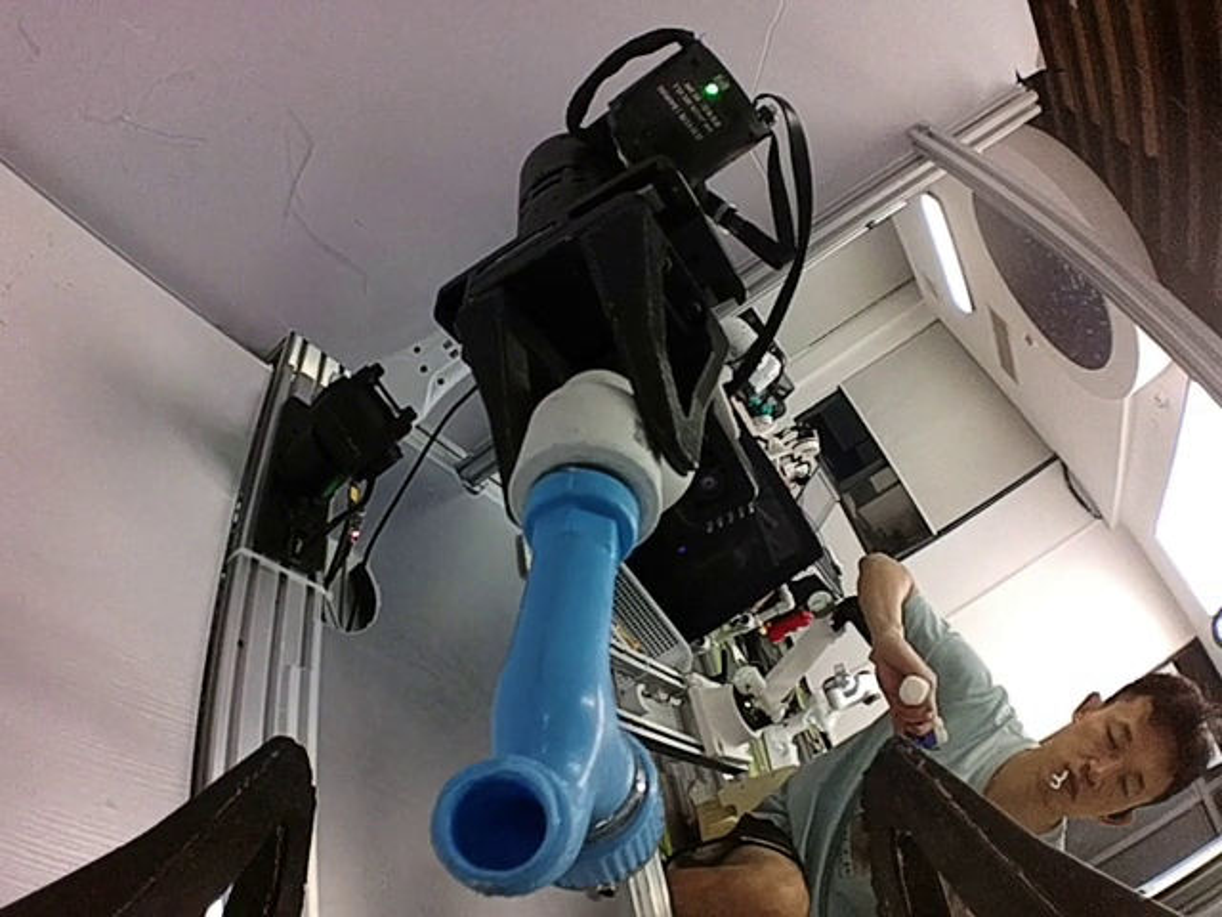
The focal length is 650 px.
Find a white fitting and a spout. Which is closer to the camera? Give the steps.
White fitting: at (587, 425), depth ~ 15.5 cm
Spout: at (562, 810), depth ~ 8.4 cm
Depths: 8.4 < 15.5
Closer: spout
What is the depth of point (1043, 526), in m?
3.882
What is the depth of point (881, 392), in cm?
525.9
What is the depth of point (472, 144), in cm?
57.6
